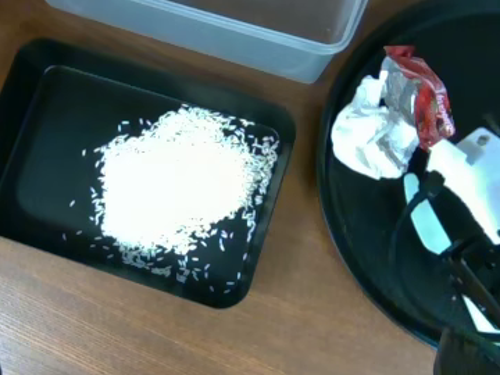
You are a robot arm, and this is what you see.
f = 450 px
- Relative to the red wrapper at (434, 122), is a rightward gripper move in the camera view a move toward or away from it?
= toward
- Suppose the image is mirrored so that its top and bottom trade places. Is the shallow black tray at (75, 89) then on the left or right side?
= left
